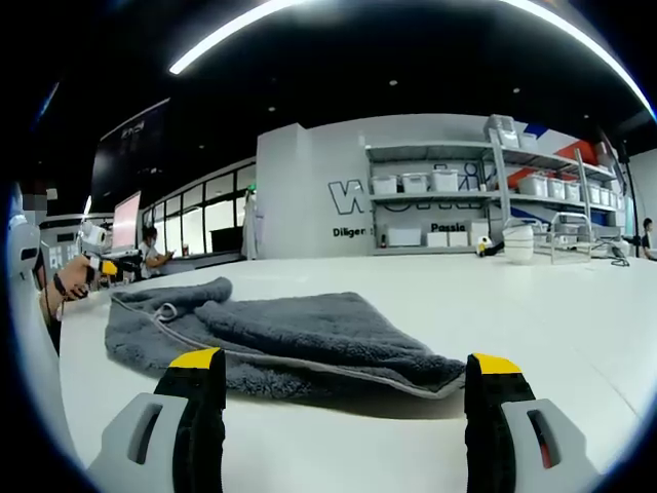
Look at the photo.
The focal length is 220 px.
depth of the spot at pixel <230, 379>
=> 0.13 meters
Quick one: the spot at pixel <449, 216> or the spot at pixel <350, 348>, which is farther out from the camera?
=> the spot at pixel <449, 216>
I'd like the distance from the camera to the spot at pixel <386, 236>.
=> 2.40 meters
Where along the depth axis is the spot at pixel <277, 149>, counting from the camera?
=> 2.78 meters
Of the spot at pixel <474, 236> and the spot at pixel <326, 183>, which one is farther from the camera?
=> the spot at pixel <326, 183>
